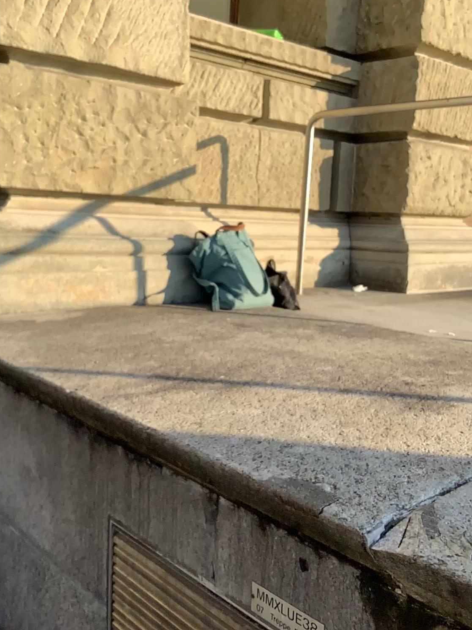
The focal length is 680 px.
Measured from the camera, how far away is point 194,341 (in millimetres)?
2069

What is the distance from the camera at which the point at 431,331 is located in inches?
97.6

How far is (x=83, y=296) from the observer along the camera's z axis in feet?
8.58

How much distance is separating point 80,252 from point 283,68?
2032mm

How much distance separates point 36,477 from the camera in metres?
2.02

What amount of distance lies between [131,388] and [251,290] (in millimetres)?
1383

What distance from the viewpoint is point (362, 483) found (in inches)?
42.5

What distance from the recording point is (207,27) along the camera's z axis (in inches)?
141

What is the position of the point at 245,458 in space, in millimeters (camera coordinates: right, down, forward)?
(16, 248, 1178)

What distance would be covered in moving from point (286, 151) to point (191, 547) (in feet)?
10.1

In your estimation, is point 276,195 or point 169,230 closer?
point 169,230

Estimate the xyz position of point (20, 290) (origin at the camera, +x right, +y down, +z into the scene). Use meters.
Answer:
(-0.79, -0.09, 2.46)

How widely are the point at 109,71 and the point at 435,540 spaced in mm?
2372

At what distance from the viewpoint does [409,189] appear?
432cm

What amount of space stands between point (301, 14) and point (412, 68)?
0.81m

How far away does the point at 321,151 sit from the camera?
14.2 feet

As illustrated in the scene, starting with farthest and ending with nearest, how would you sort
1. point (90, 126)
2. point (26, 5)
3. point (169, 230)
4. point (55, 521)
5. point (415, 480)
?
point (169, 230), point (90, 126), point (26, 5), point (55, 521), point (415, 480)

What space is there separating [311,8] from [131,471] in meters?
3.69

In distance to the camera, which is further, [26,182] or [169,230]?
[169,230]

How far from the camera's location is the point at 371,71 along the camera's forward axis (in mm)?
4386

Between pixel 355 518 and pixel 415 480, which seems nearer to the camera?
pixel 355 518

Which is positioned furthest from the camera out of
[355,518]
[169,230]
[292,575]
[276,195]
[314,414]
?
[276,195]

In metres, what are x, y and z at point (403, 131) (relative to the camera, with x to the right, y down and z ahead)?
(1.06, -1.16, 4.31)
